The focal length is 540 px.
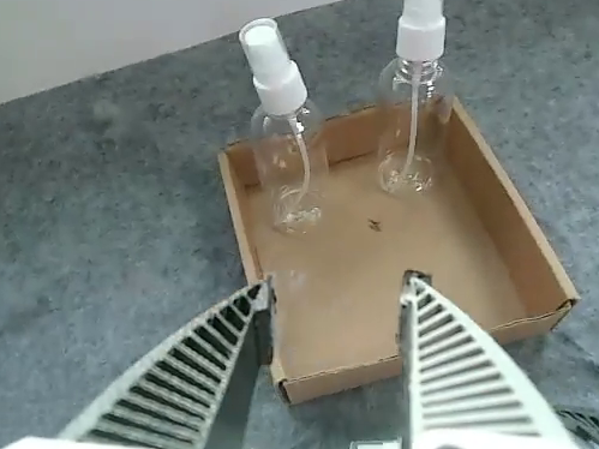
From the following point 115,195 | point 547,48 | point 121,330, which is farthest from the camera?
point 547,48

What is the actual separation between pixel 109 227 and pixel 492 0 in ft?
1.148

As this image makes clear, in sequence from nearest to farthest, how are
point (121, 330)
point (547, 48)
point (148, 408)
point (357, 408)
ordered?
1. point (148, 408)
2. point (357, 408)
3. point (121, 330)
4. point (547, 48)

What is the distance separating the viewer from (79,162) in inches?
15.54

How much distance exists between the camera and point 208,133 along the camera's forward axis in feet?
1.306

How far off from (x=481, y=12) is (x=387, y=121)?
0.641 ft

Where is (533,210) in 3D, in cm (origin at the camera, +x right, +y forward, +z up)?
(14.4, 33.8, 0.9)

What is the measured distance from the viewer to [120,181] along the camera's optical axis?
0.381m

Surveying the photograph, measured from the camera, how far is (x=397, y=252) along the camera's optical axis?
1.086 ft

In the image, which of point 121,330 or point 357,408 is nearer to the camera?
point 357,408

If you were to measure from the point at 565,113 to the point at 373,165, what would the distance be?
0.450 feet

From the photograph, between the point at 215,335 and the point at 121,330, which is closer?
the point at 215,335

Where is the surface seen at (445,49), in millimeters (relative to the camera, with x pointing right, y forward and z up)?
(113, 421, 135)

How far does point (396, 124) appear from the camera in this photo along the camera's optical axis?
307 millimetres

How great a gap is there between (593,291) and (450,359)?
251mm

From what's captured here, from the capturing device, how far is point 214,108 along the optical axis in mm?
411

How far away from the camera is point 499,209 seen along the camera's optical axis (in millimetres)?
312

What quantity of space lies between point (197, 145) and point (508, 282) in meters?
0.228

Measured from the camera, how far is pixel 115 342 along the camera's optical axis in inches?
12.48

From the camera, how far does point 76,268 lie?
34.7 centimetres

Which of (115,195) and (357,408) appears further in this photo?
(115,195)

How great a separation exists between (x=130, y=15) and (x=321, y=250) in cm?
24.4

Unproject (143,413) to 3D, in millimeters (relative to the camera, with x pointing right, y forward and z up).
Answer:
(-26, 90, -31)
